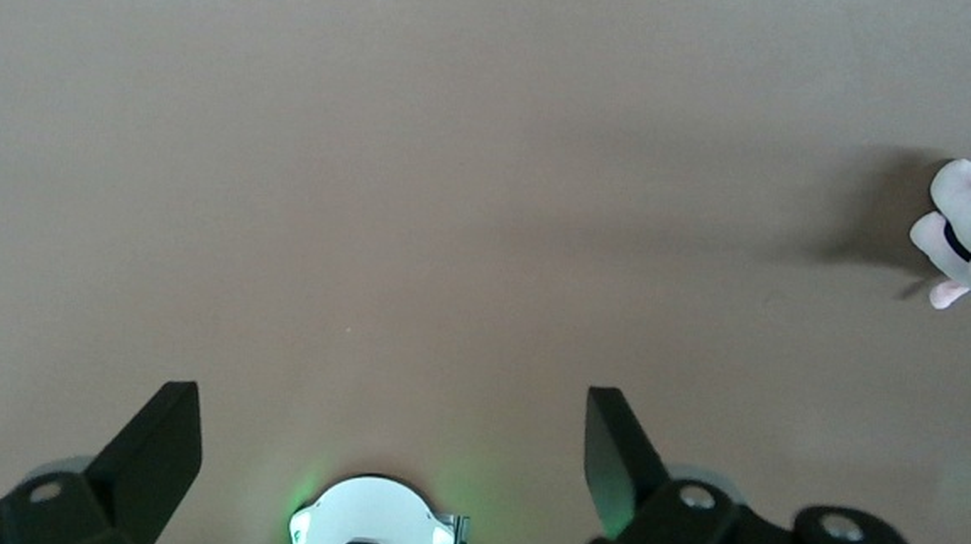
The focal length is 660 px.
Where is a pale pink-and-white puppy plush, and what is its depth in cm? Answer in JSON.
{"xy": [943, 232], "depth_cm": 60.2}
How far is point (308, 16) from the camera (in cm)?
60.0
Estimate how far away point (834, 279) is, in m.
0.638
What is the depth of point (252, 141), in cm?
62.8
